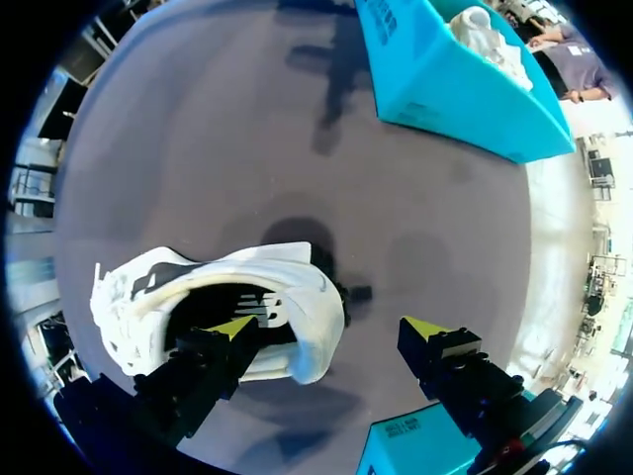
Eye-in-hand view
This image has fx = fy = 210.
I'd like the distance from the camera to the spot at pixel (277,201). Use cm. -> 18.9cm
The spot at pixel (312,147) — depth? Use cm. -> 19.1cm
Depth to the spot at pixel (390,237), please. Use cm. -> 20.7cm
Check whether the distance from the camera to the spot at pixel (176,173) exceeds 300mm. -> No
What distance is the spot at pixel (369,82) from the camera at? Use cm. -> 19.7cm
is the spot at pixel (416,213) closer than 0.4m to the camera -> Yes
